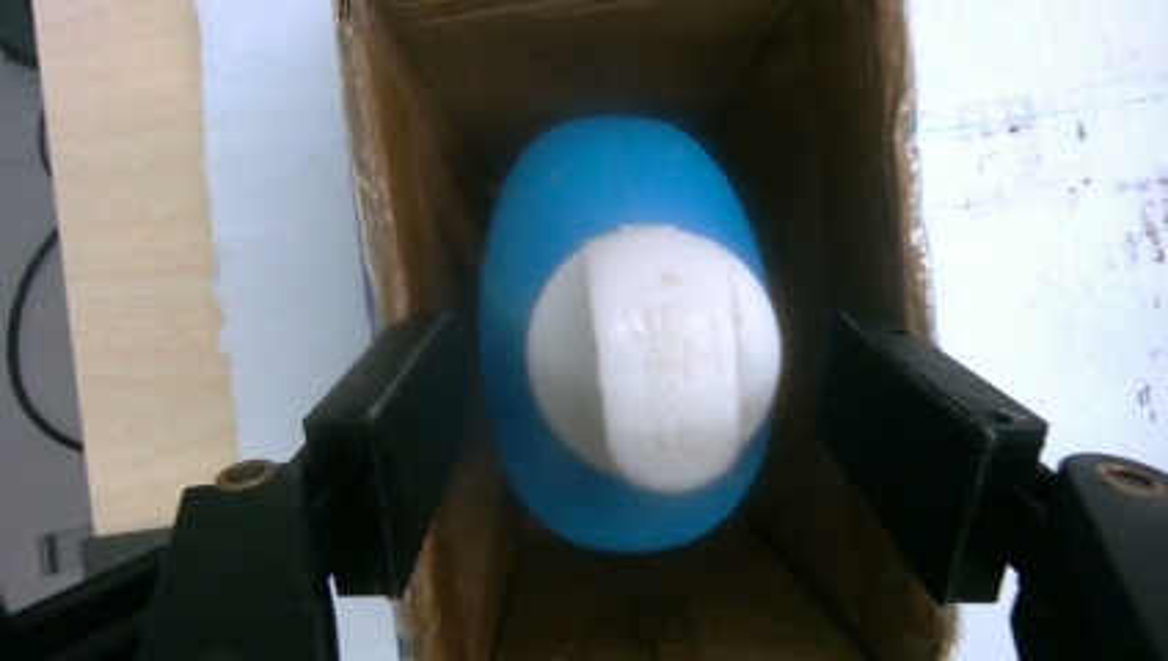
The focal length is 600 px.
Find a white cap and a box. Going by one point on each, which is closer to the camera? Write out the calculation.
White cap: at (654, 351), depth ≈ 6.7 cm
Box: at (775, 75), depth ≈ 15.0 cm
Depths: 6.7 < 15.0
Closer: white cap
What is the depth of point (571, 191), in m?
0.100
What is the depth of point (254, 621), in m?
0.048
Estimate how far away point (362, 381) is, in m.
0.074
